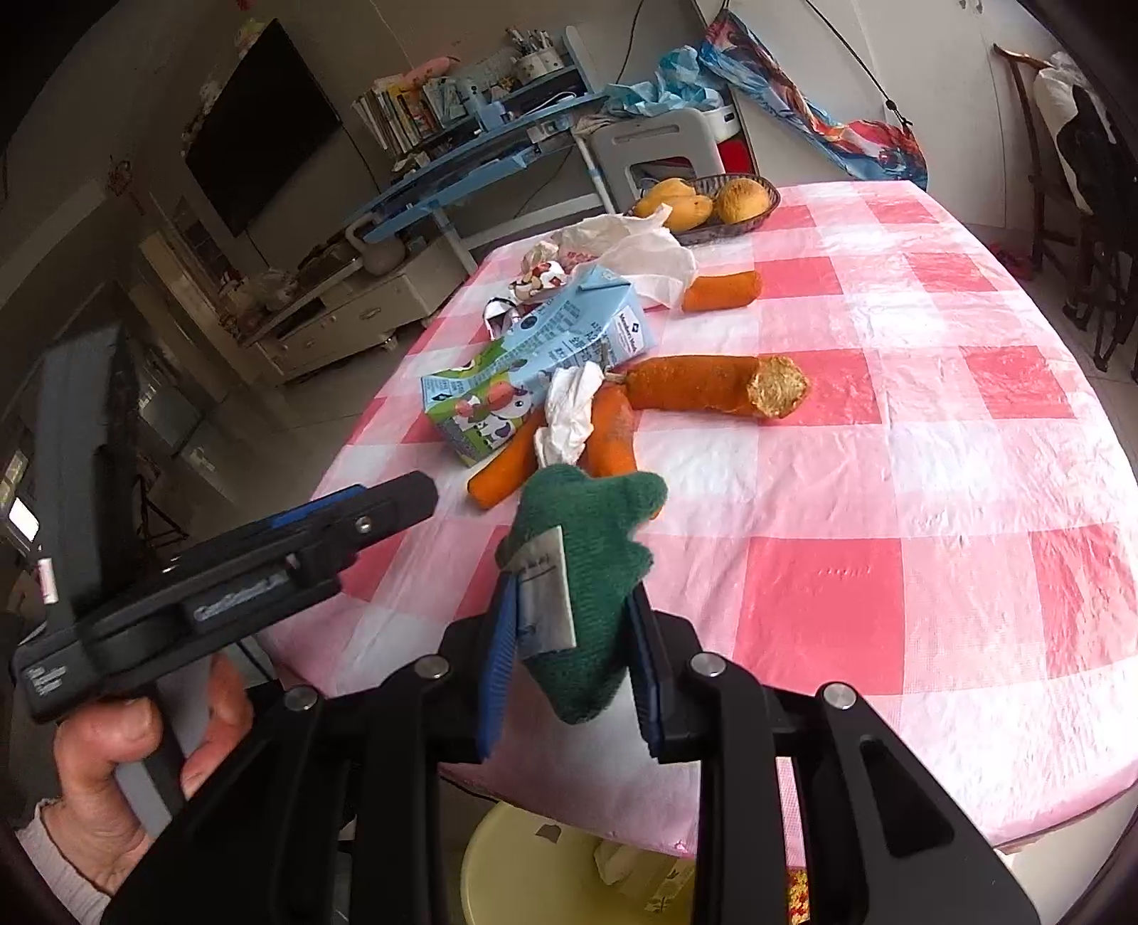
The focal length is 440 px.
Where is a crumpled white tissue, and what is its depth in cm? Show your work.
Pixel: (570, 405)
Endpoints: (544, 409), (592, 423)
Span in the image = √((592 − 544)² + (423 − 409)²) = 50 px
Physical span ≈ 2.1 cm
Distance = focal length × physical span ÷ span in the image = 440 × 2.1 ÷ 50 = 18.5 cm
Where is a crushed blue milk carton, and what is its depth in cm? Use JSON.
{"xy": [527, 362], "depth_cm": 20.8}
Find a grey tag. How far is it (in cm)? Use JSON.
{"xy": [545, 597], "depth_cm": 10.2}
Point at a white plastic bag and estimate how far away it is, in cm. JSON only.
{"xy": [641, 248], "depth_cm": 22.5}
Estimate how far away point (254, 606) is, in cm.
8.3
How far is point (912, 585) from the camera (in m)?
0.104
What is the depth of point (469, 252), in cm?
141.6
